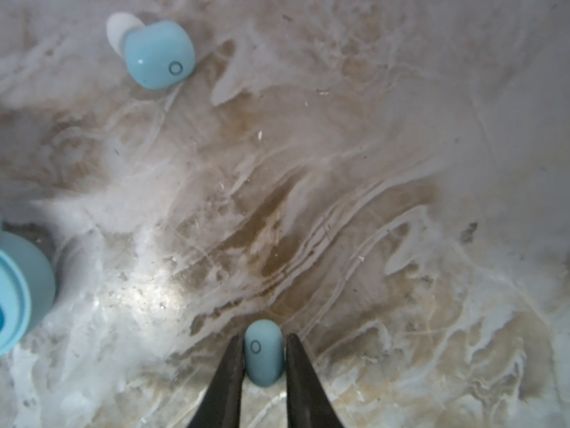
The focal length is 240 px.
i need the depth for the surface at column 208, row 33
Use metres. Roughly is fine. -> 0.08 m
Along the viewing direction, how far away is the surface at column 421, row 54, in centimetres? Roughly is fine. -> 9 cm
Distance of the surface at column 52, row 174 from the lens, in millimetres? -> 80 mm
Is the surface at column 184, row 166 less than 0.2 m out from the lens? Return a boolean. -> true
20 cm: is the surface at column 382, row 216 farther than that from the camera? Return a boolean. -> false
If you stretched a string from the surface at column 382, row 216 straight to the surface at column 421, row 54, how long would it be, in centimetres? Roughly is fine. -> 6 cm
